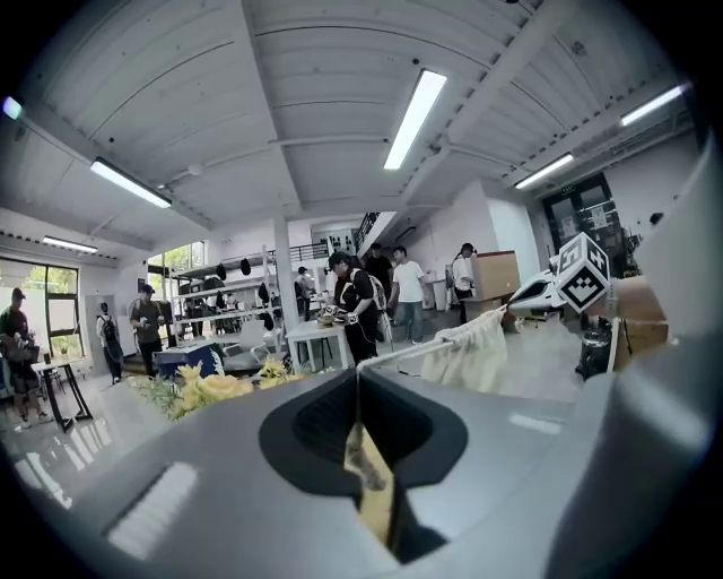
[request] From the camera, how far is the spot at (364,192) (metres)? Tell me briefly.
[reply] 3.05 m from the camera.
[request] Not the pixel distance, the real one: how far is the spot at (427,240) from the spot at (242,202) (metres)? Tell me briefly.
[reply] ~4.53 m
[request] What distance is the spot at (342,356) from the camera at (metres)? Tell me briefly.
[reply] Depth: 1.67 m.
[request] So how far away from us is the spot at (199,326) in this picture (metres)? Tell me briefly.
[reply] 2.94 m from the camera.
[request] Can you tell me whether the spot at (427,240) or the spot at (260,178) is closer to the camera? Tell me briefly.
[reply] Should be the spot at (260,178).
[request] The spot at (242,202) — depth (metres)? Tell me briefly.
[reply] 2.54 m.
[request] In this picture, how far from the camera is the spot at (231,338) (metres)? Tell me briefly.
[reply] About 2.43 m.
